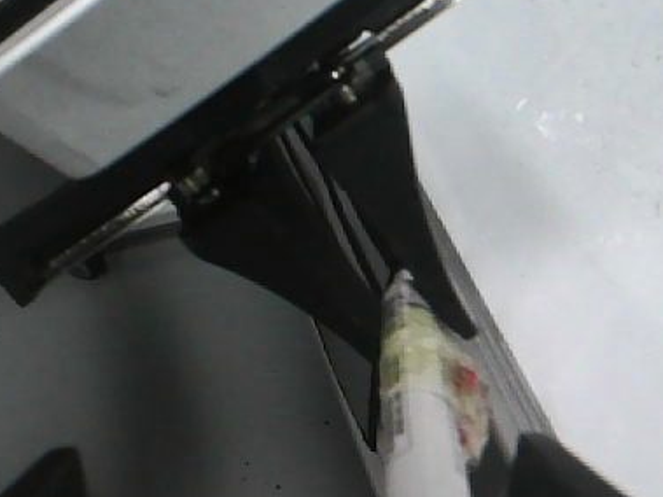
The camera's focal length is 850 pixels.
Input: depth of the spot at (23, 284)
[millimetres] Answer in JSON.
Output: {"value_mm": 217}
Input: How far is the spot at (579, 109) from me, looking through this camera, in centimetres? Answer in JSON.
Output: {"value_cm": 32.9}
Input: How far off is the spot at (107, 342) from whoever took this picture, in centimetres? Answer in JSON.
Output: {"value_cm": 137.7}
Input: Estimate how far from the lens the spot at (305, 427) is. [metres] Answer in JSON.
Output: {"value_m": 1.160}
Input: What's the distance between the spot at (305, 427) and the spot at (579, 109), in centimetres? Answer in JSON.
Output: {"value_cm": 89.2}
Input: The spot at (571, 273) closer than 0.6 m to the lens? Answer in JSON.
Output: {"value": true}
